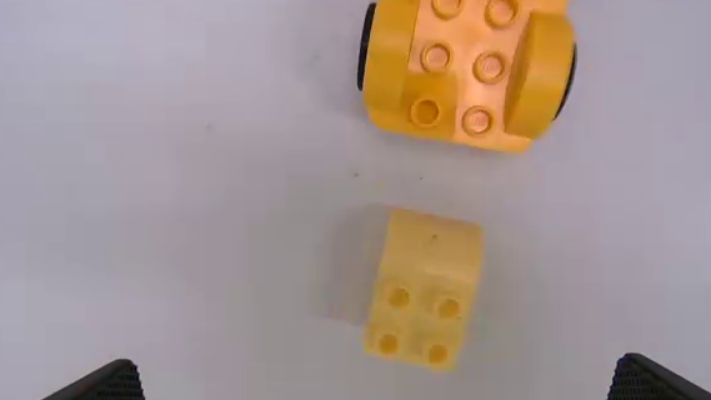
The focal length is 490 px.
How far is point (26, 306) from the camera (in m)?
0.186
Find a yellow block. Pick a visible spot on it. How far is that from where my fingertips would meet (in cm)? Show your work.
Where the fingertips would meet: at (378, 384), depth ≈ 9.5 cm
Yellow block: at (426, 289), depth ≈ 15.2 cm
Ahead = object depth - fingertip depth = 15.2 - 9.5 = 5.7 cm
Right of the fingertips ≈ 1.5 cm
Down from the fingertips ≈ -0.9 cm
Straight-line distance = √(ahead² + right² + down²) = √(5.7² + 1.5² + (-0.9)²) = 6.0 cm
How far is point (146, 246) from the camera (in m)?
0.178
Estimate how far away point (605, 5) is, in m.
0.153
